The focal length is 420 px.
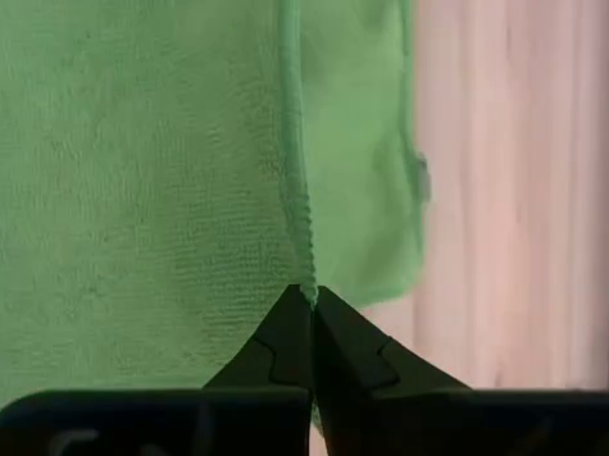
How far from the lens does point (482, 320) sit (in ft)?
0.705

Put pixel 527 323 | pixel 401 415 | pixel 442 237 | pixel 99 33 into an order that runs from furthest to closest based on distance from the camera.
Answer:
1. pixel 527 323
2. pixel 442 237
3. pixel 99 33
4. pixel 401 415

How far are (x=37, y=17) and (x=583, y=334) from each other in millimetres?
296

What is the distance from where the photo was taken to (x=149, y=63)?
135 millimetres

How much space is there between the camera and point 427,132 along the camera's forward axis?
188 millimetres

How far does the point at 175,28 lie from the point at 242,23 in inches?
0.89

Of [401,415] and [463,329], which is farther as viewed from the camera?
[463,329]

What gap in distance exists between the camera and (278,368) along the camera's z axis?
0.209ft

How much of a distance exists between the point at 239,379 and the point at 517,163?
0.642 feet

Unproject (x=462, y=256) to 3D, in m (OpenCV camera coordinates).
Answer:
(0.075, 0.014, 0.205)

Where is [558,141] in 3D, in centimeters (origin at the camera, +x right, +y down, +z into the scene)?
(12.7, -4.4, 21.8)

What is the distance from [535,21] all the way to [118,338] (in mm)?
228

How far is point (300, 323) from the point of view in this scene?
0.268 feet

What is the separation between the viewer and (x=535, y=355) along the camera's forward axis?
0.232 m

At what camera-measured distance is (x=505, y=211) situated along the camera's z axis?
21.1 centimetres

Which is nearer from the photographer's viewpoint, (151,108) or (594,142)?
(151,108)

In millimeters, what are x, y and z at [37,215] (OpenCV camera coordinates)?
(-86, -4, 128)

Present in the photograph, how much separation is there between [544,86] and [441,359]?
0.142 metres

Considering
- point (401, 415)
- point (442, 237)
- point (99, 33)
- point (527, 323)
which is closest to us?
point (401, 415)

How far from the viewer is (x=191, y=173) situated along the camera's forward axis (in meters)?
0.140

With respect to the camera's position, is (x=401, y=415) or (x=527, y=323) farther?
(x=527, y=323)

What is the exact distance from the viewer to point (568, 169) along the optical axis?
223 mm

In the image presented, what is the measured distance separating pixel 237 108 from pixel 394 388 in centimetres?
10.9
